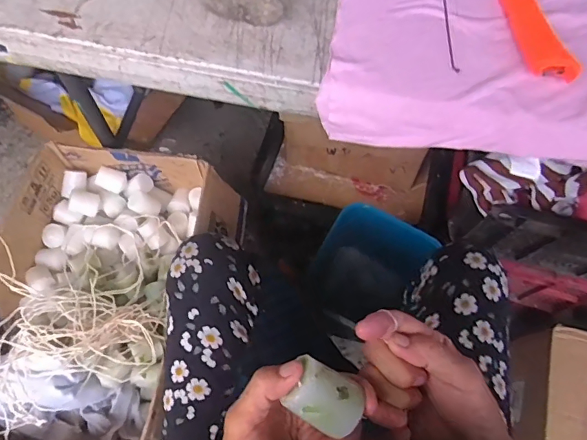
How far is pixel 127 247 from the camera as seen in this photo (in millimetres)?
703

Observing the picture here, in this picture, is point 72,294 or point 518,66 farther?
point 72,294

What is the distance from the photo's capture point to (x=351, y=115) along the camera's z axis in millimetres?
434

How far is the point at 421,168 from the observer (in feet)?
2.92

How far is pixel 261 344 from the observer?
1.566 ft

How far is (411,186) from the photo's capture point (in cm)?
91.6

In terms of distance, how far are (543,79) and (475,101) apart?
6.4cm

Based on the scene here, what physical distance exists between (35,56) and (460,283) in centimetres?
50.9

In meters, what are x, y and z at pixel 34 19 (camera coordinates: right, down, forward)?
(-0.259, -0.200, 0.441)

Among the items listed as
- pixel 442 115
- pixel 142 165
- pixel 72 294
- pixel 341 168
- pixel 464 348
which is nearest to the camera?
pixel 442 115

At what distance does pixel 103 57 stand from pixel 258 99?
0.16 m

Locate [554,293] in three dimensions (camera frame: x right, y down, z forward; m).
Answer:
(0.505, 0.143, 0.883)

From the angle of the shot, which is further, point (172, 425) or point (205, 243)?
point (205, 243)

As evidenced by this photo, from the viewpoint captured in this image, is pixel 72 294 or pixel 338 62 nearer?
pixel 338 62

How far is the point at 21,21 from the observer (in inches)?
17.34

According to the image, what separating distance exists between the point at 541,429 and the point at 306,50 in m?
0.77

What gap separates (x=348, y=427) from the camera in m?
0.27

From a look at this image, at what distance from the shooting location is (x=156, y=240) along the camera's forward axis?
71.2 cm

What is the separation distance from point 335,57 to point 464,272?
268 millimetres

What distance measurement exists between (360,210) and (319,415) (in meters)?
0.53

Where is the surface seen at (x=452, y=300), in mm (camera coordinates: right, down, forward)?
(173, 88, 492)

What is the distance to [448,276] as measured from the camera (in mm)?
505

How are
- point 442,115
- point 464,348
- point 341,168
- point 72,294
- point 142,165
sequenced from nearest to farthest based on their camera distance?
point 442,115 < point 464,348 < point 72,294 < point 142,165 < point 341,168
